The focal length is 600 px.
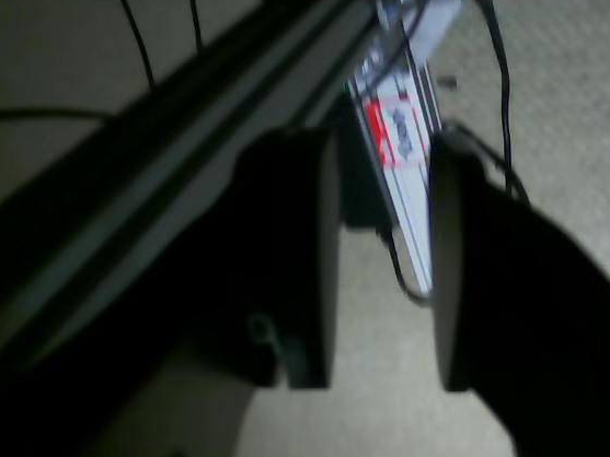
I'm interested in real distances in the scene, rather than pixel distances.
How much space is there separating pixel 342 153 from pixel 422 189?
0.303 feet

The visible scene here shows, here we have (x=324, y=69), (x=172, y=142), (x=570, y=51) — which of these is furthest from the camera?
(x=570, y=51)

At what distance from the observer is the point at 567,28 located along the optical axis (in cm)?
52.1

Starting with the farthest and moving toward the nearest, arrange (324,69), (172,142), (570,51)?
1. (570,51)
2. (324,69)
3. (172,142)

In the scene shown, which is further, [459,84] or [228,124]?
[459,84]

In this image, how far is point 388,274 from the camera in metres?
0.81

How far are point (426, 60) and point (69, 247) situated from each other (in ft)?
1.37

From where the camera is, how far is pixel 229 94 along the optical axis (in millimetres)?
295

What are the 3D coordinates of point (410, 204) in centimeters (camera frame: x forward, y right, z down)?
(64.0, 11.5, -2.6)

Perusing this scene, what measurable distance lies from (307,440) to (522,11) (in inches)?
33.90

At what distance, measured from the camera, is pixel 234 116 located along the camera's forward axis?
0.29 meters

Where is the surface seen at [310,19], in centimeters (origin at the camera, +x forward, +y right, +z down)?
(39.4, 0.5, -13.8)

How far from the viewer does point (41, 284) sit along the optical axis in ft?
0.62

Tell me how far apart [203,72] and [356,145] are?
1.051 ft

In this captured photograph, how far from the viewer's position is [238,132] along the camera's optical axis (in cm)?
28.9

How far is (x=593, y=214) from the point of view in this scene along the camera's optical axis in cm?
63.4

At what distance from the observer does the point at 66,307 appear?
0.652 feet

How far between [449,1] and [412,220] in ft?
0.80

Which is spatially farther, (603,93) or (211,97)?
(603,93)

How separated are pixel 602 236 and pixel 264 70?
49.0 centimetres

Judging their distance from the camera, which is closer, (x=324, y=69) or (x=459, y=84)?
(x=324, y=69)

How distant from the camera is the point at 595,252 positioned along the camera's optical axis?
0.66 meters

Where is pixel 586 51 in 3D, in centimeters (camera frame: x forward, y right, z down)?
(52.8, 26.3, -16.5)
